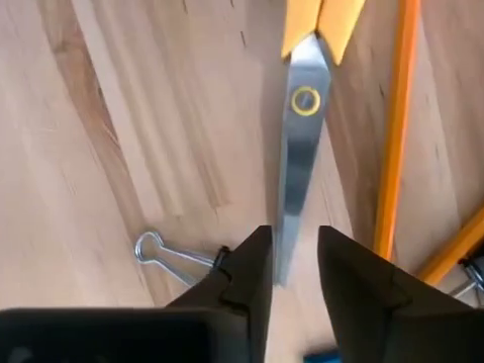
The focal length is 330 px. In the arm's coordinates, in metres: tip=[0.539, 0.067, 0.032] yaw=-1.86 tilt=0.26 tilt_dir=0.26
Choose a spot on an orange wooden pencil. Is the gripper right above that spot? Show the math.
Orange wooden pencil: at (385, 211)
Where the gripper would land: (303, 219)
Offset right in the picture ≈ 0.032 m
Offset up in the picture ≈ 0.004 m
Picture right, in the arm's axes = (cos(yaw), sin(yaw)) = (cos(-1.86), sin(-1.86)) = (-0.285, -0.958)
Picture up, in the arm's axes = (-sin(yaw), cos(yaw)) = (0.958, -0.285)
Move = offset right × picture right + offset up × picture up = 0.032 × (-0.285, -0.958) + 0.004 × (0.958, -0.285) = (-0.005, -0.032) m
New position = tip + move = (0.539, 0.067) + (-0.005, -0.032) = (0.534, 0.035) m
Length of the move = √((-0.005)² + (-0.032)²) = 0.032 m
Lined up (within 0.02 m)? 0.032 ≥ 0.02, so no
